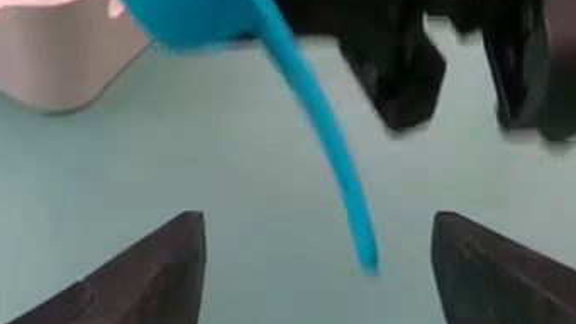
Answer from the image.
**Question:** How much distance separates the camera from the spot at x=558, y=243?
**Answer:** approx. 310 mm

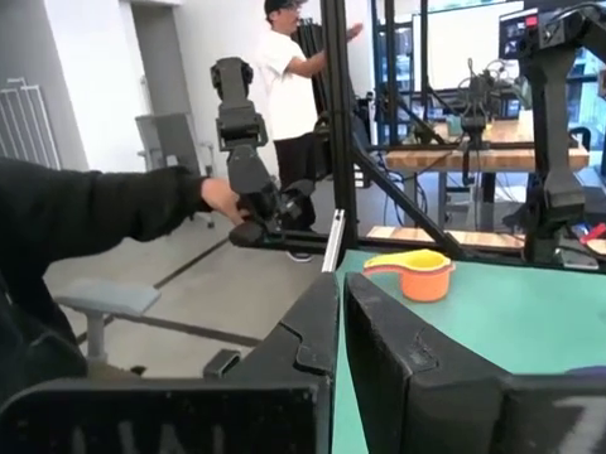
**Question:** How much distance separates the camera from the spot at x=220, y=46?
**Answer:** approx. 4410 mm

